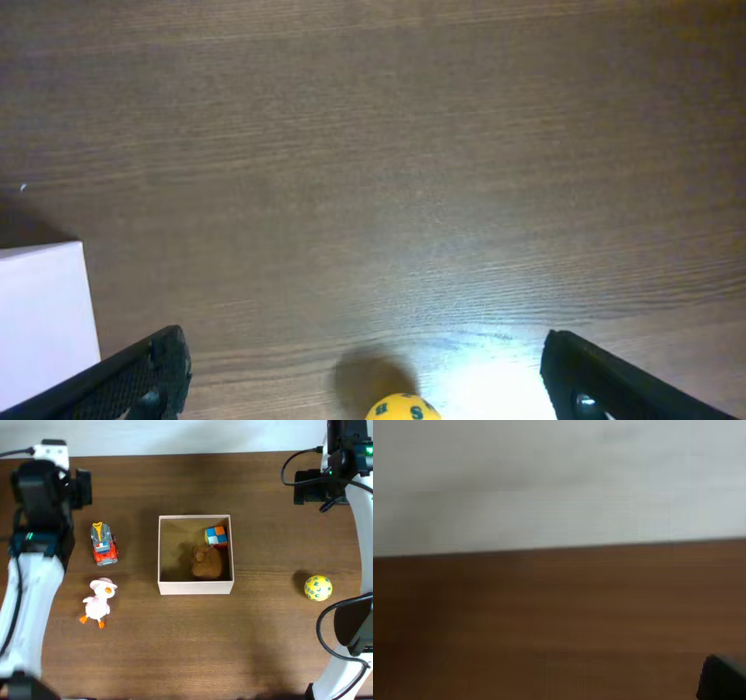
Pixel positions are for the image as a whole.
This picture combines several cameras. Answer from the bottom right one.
i need the depth for the white wall at (533,439)
37.9 centimeters
In the actual world, pixel (578,537) is how far from the white wall at (533,439)?
16.4 centimeters
Is pixel (447,551) more than 99 centimeters from where the picture was taken? Write 1 for yes and 0 for no.
0
If you stretched a string from pixel (408,460) straight to pixel (447,551), how long would it be?
17.9 centimeters
Say the depth of pixel (518,626).
46.0 centimeters
Which one is more in the foreground, pixel (495,536) or pixel (408,460)?
pixel (408,460)
